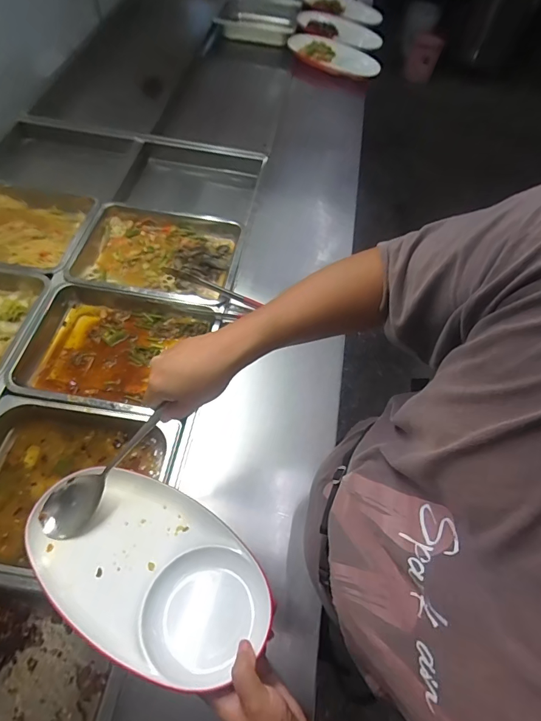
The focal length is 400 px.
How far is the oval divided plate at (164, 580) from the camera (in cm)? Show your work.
Edges: (33, 507), (230, 681)
Actual size: about 31.8 cm
Size in the image = sqrt((230 - 33)^2 + (681 - 507)^2) = 263 px
Depth = focal length * actual size / size in the image = 400 * 31.8 / 263 = 48.4 cm
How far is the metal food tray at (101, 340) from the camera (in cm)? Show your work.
Edges: (7, 387), (220, 314)
Actual size: about 44.2 cm
Size in the image = sqrt((220 - 7)^2 + (387 - 314)^2) = 225 px
Depth = focal length * actual size / size in the image = 400 * 44.2 / 225 = 78.6 cm
